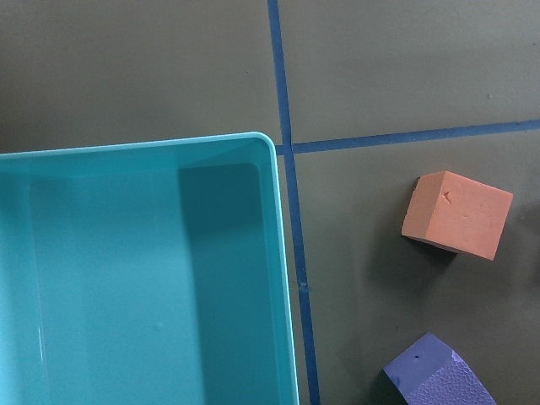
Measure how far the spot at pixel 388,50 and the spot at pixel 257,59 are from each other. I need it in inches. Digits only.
5.1

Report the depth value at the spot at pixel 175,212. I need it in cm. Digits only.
38.1

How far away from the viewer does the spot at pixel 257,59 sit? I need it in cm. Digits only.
38.6

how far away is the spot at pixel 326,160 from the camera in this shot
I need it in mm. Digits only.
389

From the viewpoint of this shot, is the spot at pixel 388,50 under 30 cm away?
No.

